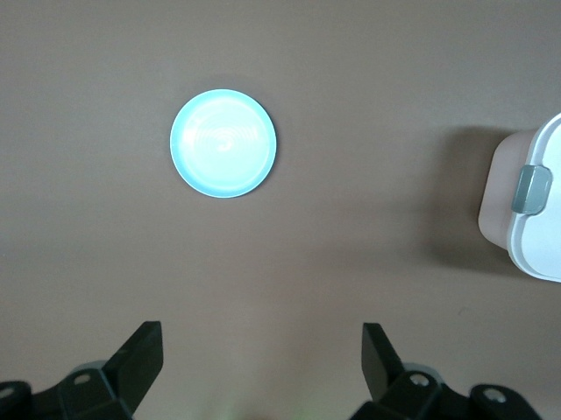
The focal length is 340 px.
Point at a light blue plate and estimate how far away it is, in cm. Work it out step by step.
Pixel: (224, 145)
Endpoints: (223, 89), (223, 197)
Size in the image = 197 − 89 = 108 px
Real size ≈ 18.4 cm
Distance = focal length × real size / size in the image = 340 × 18.4 / 108 = 57.9 cm
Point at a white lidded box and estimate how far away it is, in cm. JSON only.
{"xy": [543, 237], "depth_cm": 45.6}
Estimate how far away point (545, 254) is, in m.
0.459
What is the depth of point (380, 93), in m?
0.581
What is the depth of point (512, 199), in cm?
48.3
